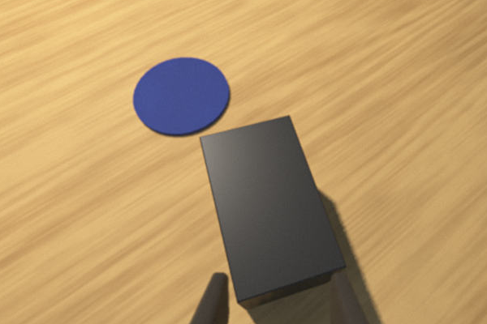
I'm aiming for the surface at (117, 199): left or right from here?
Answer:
left
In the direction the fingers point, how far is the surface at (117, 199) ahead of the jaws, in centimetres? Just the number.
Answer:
16.6
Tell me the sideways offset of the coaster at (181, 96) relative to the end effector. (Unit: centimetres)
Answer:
8.9 left
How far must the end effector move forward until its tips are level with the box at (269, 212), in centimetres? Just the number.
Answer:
9.3
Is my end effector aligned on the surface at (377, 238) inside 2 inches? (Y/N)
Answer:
N
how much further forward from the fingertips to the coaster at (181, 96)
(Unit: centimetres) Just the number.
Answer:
22.6
